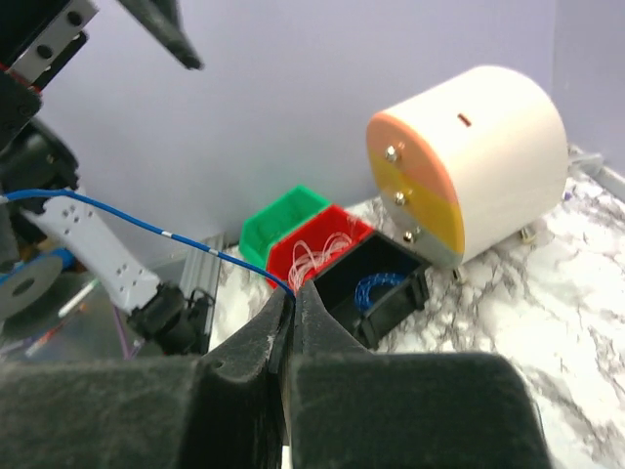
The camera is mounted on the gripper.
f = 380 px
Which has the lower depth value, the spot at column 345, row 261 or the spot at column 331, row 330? the spot at column 331, row 330
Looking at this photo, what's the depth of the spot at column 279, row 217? 78.1 centimeters
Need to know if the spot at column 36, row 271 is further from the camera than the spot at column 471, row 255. yes
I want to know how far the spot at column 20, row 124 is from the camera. 17.5 centimeters
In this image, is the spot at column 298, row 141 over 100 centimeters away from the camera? no
